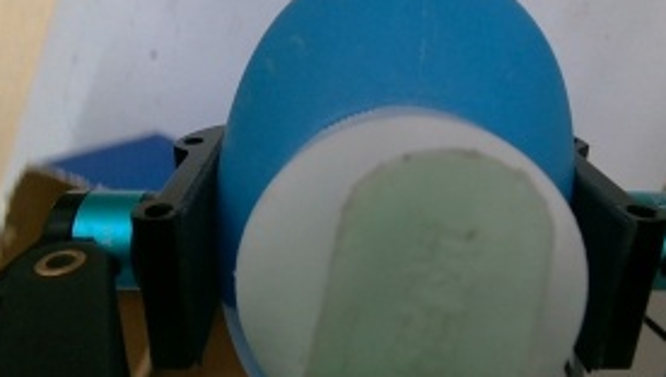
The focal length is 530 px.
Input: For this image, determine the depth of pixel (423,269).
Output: 63 millimetres
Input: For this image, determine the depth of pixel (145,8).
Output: 409 millimetres
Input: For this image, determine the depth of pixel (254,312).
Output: 68 millimetres
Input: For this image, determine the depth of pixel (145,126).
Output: 432 millimetres
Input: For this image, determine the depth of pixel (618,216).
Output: 82 millimetres
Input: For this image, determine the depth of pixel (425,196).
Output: 62 millimetres
